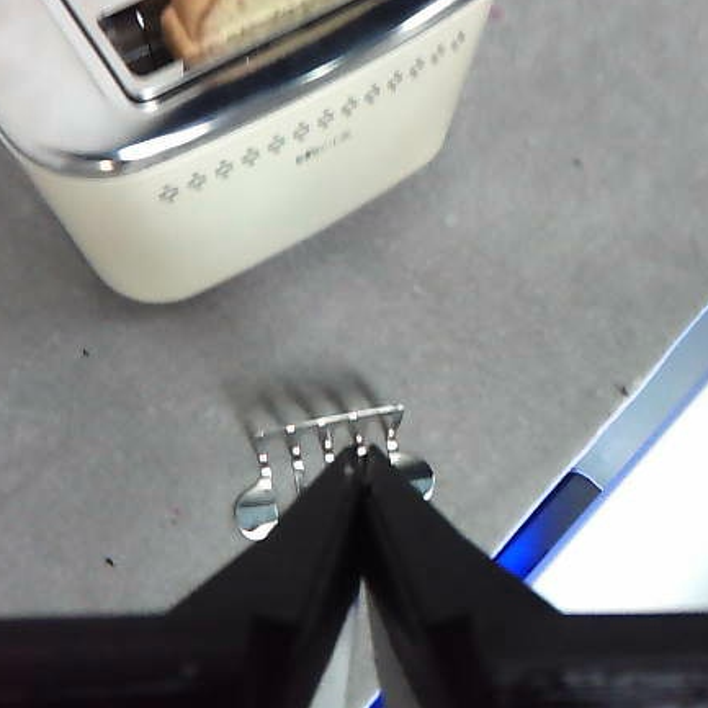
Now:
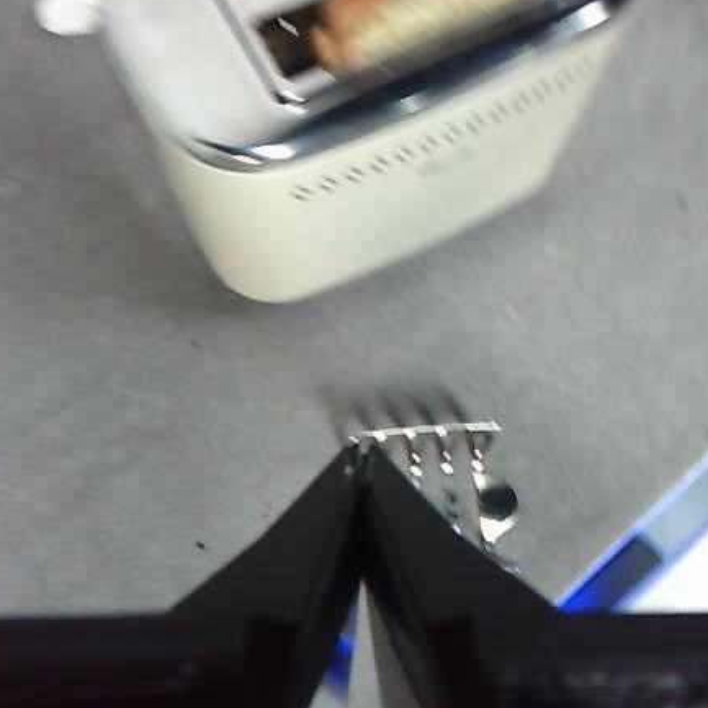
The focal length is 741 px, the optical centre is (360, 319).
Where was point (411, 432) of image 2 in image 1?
[322, 421]
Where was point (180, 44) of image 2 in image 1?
[15, 42]
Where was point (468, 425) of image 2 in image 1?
[379, 408]
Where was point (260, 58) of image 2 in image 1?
[106, 57]
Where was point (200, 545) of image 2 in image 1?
[109, 561]
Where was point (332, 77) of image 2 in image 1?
[189, 70]
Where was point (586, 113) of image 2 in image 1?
[476, 77]
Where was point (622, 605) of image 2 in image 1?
[543, 570]
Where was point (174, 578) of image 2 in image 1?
[87, 600]
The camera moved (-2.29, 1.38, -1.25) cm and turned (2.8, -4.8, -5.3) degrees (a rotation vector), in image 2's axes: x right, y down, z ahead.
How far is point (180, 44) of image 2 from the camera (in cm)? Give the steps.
Match in image 1: (15, 42)
Lens distortion: small
With the camera's turn undone = (15, 42) rotated by (-2.8, 4.8, 5.3) degrees = (117, 65)
Parallax in x = 117 - 180 = -63 px
Pixels from centre = 117 - 360 = -243 px
Depth = (focal length * move right - pixels from centre * move ahead) / parallax = (741 * (-2.29) - (-243) * (-1.25)) / (-63) = (-1696.89 - 303.75) / (-63) = -2000.64 / (-63) = 31.8 cm
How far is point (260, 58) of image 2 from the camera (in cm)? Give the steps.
Match in image 1: (106, 57)
Lens distortion: small
With the camera's turn undone = (106, 57) rotated by (-2.8, 4.8, 5.3) degrees = (199, 84)
Parallax in x = 199 - 260 = -61 px
Pixels from centre = 199 - 360 = -161 px
Depth = (focal length * move right - pixels from centre * move ahead) / parallax = (741 * (-2.29) - (-161) * (-1.25)) / (-61) = (-1696.89 - 201.25) / (-61) = -1898.14 / (-61) = 31.1 cm
